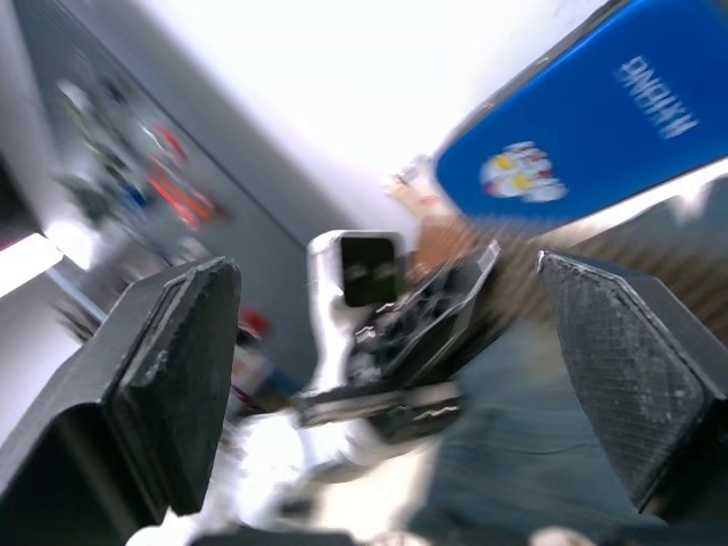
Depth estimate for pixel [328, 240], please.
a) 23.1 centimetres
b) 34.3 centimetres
a

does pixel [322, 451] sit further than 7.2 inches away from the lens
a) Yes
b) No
a

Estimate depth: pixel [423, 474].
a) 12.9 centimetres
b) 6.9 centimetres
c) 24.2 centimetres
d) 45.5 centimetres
d

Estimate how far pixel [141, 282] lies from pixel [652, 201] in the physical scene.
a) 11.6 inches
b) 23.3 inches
b

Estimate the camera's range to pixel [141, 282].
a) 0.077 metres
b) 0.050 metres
a

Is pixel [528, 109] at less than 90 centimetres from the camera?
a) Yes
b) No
a

